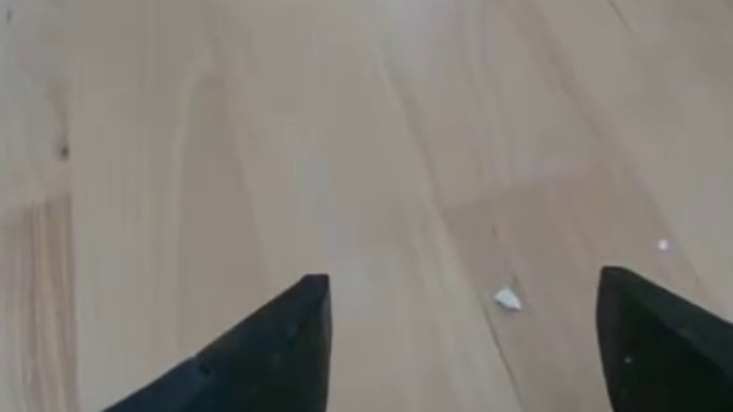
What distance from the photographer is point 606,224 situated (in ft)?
0.485

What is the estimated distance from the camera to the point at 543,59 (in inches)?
6.88

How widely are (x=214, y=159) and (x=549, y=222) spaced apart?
0.089 meters

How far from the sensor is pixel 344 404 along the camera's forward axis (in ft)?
0.456

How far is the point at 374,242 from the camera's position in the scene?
15.7cm

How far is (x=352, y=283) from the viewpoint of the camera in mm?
153

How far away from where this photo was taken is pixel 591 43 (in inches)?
6.87

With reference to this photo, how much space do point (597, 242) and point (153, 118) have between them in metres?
0.125

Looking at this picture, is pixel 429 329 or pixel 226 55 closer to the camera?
pixel 429 329

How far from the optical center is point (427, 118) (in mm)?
172

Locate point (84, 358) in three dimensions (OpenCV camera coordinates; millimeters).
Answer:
(-65, 35, 156)

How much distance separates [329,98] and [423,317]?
6.9 centimetres

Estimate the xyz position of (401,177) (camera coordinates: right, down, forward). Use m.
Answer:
(0.009, -0.007, 0.164)

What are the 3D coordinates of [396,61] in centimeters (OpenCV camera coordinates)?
(0.9, -4.0, 18.4)

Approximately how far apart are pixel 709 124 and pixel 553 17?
0.172ft

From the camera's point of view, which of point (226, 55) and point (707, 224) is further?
point (226, 55)

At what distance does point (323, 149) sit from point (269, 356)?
103mm

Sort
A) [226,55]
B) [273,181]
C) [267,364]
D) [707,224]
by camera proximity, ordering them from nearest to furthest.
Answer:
[267,364]
[707,224]
[273,181]
[226,55]

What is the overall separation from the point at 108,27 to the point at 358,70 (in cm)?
8.8

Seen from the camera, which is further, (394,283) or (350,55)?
(350,55)

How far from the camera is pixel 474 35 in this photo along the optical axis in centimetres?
18.3

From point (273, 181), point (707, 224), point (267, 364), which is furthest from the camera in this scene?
point (273, 181)

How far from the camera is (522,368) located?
0.444ft
